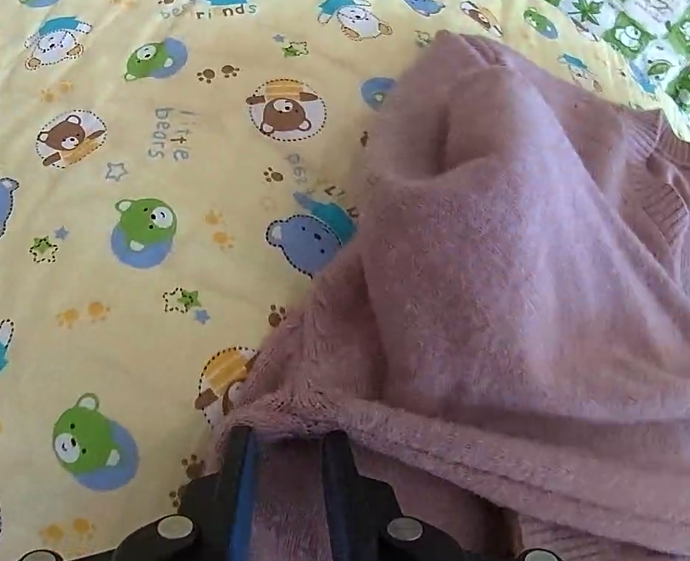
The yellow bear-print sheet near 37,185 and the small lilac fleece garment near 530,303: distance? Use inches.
7.1
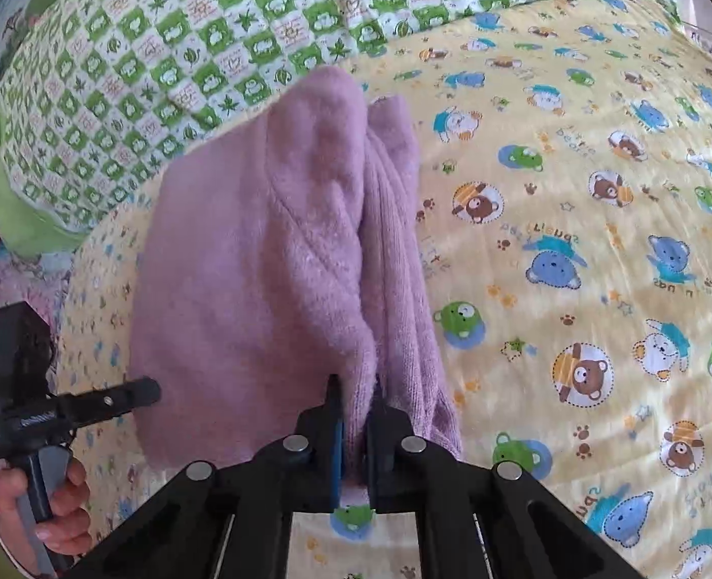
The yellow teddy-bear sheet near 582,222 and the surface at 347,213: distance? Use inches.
5.2
